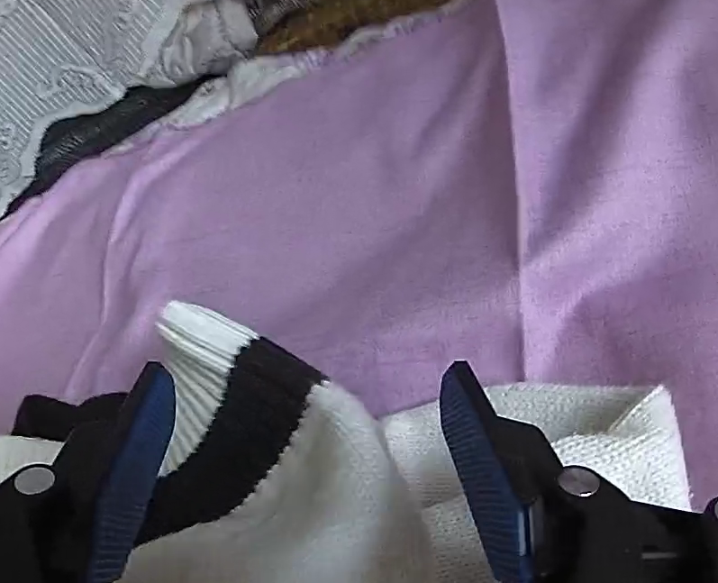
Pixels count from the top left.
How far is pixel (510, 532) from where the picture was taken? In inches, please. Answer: about 3.0 inches
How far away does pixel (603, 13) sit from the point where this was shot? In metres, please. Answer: about 0.189 metres
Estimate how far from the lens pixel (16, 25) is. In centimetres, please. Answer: about 40.7 centimetres
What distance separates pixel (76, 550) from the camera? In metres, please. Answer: about 0.066 metres
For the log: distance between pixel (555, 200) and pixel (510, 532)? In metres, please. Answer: about 0.111 metres
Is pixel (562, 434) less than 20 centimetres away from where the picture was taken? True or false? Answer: true
